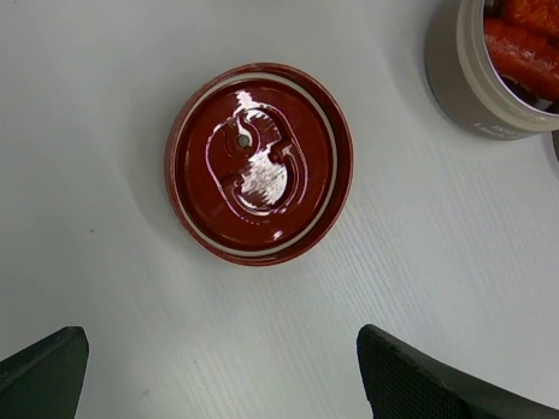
Could you tell me whether the red lid would fit into a gap 17 centimeters wide? Return a boolean.
Answer: True
Work out how far the red lid is from the camera's viewpoint.
Answer: 28.3 centimeters
